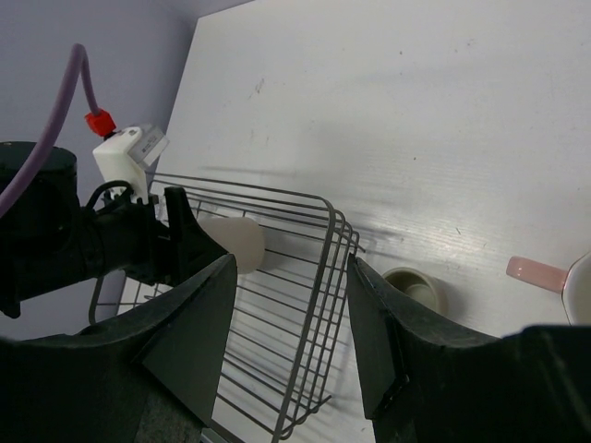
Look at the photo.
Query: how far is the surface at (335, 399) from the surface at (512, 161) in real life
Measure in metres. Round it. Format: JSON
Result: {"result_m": 0.32}
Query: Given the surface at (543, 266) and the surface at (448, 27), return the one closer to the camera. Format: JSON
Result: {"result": "surface at (543, 266)"}
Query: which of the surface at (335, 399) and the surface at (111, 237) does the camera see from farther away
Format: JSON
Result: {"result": "surface at (335, 399)"}
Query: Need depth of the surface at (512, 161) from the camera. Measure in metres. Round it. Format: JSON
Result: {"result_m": 0.35}
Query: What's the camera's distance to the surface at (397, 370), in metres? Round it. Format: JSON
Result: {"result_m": 0.07}
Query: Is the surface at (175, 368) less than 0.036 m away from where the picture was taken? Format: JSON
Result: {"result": false}
